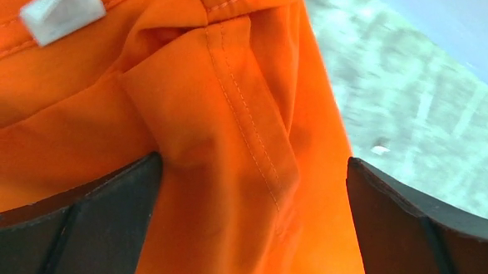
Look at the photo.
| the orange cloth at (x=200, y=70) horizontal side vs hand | Left. |
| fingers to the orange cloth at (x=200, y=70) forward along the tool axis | 2.0 centimetres. |
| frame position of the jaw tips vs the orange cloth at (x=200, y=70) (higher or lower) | Lower. |
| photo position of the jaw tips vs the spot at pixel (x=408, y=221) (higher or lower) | Higher. |
